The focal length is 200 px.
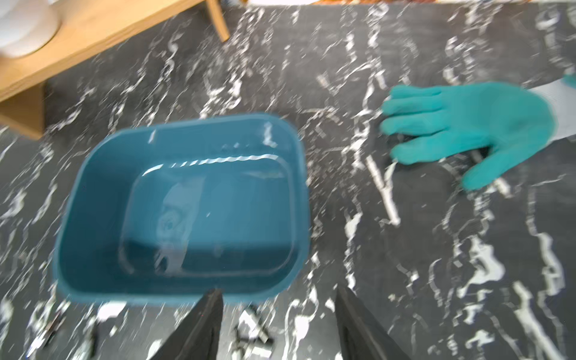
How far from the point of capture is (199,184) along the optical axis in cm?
26.6

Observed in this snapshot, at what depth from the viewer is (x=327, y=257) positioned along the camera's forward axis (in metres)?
0.218

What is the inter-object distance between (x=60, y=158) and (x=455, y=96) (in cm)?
56.8

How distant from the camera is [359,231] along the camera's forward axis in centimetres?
22.2

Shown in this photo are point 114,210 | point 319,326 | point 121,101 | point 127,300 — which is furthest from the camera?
point 121,101

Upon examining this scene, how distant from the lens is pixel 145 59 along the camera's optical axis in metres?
0.371

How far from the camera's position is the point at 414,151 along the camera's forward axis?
0.223 metres

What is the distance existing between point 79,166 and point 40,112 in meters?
0.156

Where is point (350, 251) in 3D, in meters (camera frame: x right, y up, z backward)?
(0.077, -0.070, -0.217)

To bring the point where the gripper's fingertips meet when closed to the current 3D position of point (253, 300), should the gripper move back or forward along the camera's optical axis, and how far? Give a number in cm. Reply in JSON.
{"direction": "forward", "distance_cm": 6.0}

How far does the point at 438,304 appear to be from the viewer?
19.1cm

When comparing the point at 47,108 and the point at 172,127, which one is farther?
the point at 47,108

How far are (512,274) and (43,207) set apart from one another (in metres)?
0.579

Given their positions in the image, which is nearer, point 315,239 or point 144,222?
point 315,239

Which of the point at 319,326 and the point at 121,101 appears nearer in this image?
the point at 319,326

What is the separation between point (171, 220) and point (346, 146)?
239 mm

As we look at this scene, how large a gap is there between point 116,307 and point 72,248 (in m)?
0.081

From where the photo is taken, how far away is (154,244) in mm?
248

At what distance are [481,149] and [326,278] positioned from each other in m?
0.224

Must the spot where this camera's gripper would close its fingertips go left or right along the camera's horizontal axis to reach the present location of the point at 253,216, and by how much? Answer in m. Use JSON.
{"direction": "left", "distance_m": 0.032}

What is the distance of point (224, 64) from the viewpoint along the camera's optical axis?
1.105ft

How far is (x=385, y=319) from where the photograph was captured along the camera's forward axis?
19.3 centimetres

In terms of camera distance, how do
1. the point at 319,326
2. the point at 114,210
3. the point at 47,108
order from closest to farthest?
the point at 319,326, the point at 114,210, the point at 47,108

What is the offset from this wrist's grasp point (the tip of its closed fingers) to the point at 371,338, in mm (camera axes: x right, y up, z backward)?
(28, 5, 32)

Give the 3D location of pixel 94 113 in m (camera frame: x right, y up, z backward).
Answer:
(-0.316, 0.110, -0.345)

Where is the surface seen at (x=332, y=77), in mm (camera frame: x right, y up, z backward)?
(79, 143, -295)

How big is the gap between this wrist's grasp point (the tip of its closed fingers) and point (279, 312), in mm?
135
